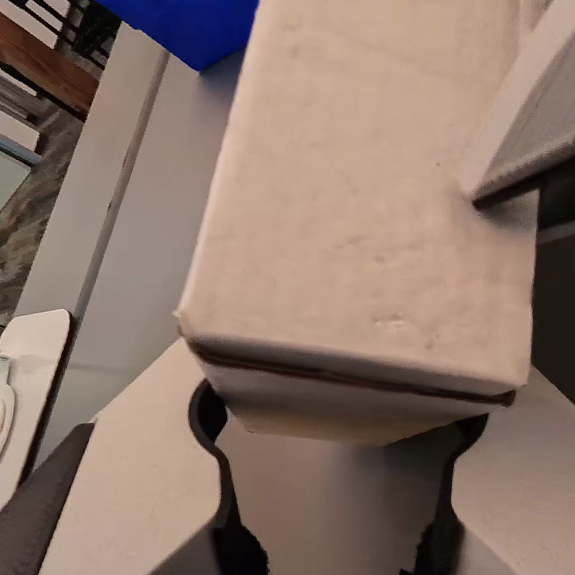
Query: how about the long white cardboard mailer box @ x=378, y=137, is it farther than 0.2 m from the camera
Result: no
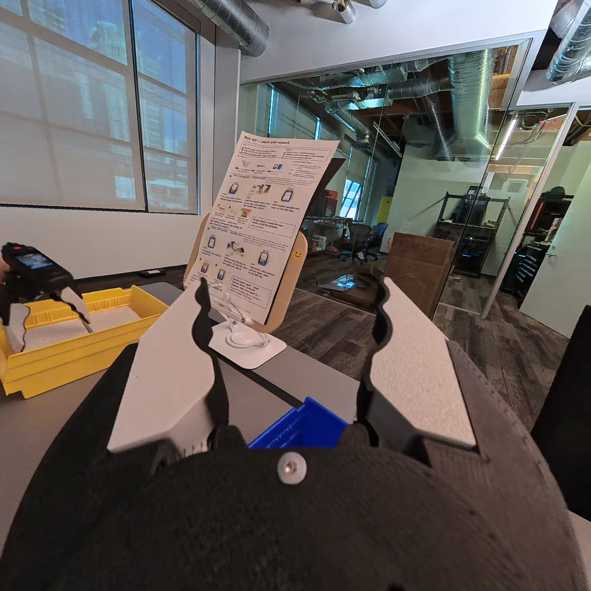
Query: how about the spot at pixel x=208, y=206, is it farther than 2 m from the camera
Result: yes
